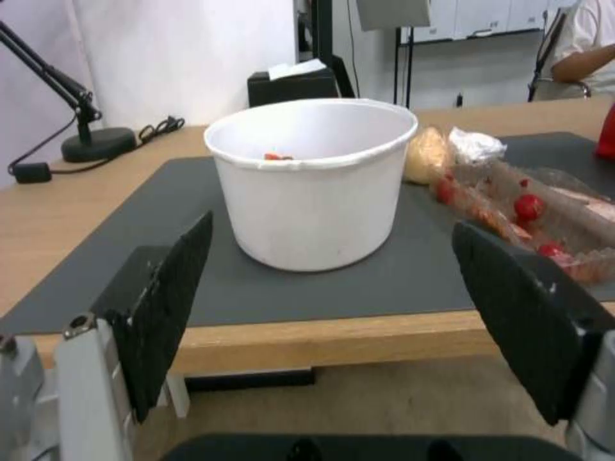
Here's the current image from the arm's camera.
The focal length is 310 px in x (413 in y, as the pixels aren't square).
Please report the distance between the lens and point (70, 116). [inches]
That's 32.2 inches.
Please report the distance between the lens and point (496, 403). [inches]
That's 42.7 inches.
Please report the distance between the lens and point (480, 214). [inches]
That's 13.1 inches.
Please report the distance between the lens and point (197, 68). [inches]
That's 32.1 inches.
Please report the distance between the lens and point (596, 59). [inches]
That's 60.6 inches.
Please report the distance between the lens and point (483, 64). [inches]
That's 113.6 inches.
